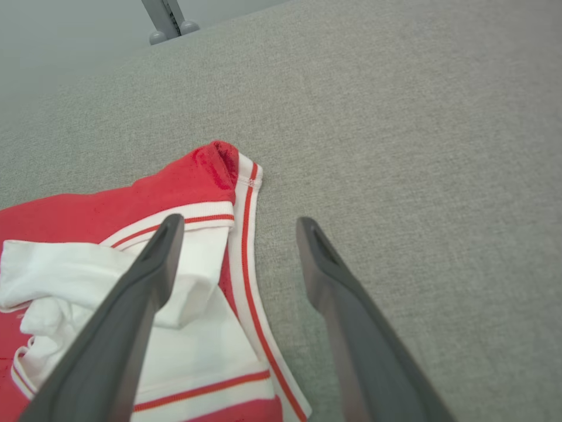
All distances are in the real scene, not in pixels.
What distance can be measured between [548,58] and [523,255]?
0.16 metres

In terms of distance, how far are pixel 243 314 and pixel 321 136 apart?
0.429 feet

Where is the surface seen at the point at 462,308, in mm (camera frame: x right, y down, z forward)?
(90, 48, 153)

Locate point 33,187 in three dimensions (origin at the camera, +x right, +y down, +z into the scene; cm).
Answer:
(-22.0, -2.1, 22.5)

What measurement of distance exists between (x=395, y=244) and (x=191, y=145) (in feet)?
0.53

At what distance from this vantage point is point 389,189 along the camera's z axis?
184 mm

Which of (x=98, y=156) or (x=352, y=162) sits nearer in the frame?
(x=352, y=162)

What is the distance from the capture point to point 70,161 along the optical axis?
232mm

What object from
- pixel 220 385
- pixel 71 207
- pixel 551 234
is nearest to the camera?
pixel 220 385

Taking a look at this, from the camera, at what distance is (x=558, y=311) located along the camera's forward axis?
5.84 inches

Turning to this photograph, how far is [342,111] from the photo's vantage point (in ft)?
0.71

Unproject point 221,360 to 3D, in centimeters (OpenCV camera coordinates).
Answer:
(-2.9, 7.2, 13.5)

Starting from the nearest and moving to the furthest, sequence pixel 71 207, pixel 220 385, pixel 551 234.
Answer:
pixel 220 385, pixel 551 234, pixel 71 207

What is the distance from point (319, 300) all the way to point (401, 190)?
12.0cm

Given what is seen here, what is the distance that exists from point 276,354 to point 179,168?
128 millimetres

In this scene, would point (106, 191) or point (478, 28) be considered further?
point (478, 28)

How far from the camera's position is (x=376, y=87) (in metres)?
0.22

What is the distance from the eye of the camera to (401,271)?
0.535 ft

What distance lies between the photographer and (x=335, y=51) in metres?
0.25

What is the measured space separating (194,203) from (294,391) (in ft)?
0.38

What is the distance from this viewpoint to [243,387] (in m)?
0.13

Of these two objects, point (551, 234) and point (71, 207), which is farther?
point (71, 207)

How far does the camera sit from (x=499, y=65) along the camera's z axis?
22.0 cm
